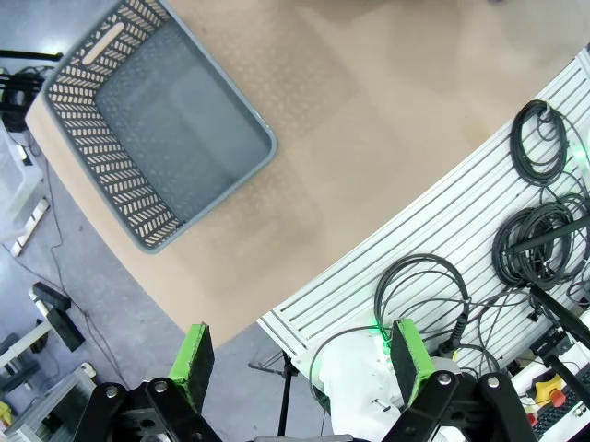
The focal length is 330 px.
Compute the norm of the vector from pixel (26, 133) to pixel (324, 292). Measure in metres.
about 1.818 m
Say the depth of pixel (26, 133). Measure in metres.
about 1.380 m
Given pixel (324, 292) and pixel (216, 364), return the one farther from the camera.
pixel (216, 364)
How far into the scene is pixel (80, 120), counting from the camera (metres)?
about 0.415 m
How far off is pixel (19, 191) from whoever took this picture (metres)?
about 1.333 m
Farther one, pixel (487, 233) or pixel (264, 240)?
pixel (487, 233)
